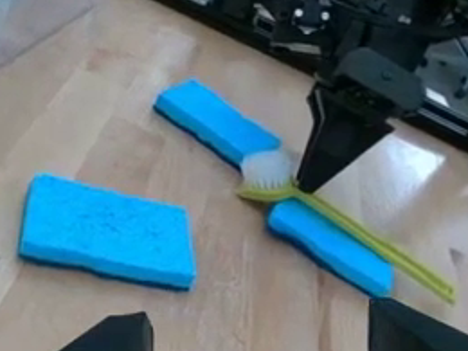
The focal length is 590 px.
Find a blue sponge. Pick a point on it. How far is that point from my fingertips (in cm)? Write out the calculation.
Where the fingertips would meet: at (254, 320), depth ≈ 11.0 cm
Blue sponge: at (94, 229), depth ≈ 34.9 cm
Ahead = object depth − fingertip depth = 34.9 − 11.0 = 23.9 cm
Right of the fingertips ≈ -7.4 cm
Down from the fingertips ≈ -1.2 cm
Total distance = √(ahead² + right² + down²) = √(23.9² + (-7.4)² + (-1.2)²) = 25.0 cm
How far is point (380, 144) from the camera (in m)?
0.66
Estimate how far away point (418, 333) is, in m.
0.09
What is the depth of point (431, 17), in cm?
40.0
